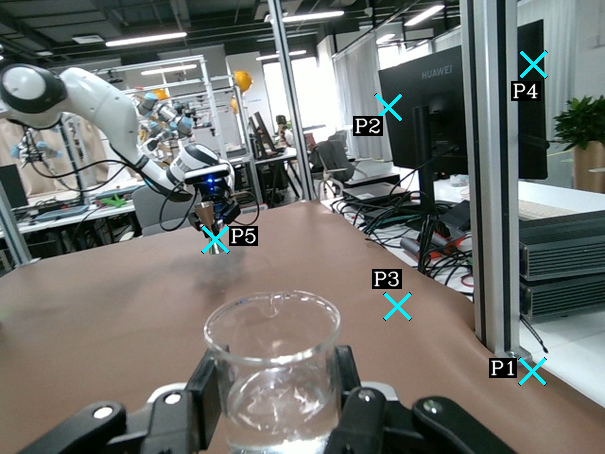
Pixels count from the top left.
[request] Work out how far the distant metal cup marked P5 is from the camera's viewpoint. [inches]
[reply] approx. 36.6 in
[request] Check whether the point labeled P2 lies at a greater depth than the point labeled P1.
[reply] yes
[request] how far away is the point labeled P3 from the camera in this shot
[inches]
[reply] approx. 25.0 in
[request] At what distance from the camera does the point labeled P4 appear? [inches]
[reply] approx. 28.6 in
